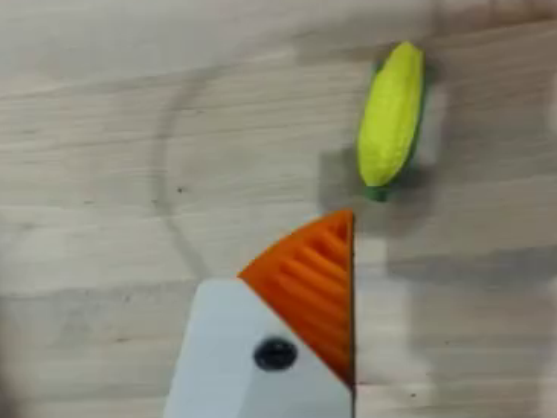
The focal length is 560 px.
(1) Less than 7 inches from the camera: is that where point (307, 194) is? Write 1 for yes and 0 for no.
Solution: 0
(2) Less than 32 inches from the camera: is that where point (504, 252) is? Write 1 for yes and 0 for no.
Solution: 1
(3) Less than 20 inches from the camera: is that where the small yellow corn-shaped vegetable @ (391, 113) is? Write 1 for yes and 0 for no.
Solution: 1
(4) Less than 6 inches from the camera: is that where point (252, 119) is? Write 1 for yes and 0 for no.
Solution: 0
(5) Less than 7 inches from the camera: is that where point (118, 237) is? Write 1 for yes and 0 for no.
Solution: 0
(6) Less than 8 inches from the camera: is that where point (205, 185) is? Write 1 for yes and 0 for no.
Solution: 0
